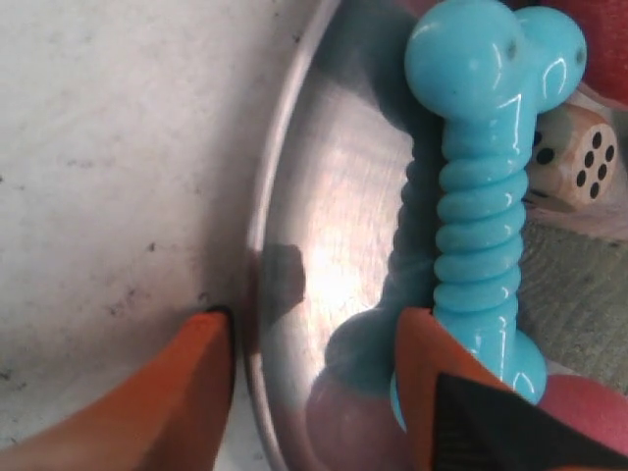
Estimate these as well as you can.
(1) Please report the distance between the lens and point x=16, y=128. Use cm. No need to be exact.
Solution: 9 cm.
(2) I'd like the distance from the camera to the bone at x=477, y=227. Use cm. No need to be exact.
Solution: 14 cm.
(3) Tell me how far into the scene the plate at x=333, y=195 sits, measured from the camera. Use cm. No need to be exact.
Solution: 13 cm.
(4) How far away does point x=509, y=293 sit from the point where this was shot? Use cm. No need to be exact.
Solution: 14 cm.
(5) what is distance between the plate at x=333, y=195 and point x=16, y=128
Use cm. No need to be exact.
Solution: 7 cm.
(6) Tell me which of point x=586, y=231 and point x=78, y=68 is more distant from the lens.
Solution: Point x=586, y=231.
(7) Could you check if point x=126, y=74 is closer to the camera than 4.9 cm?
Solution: No.
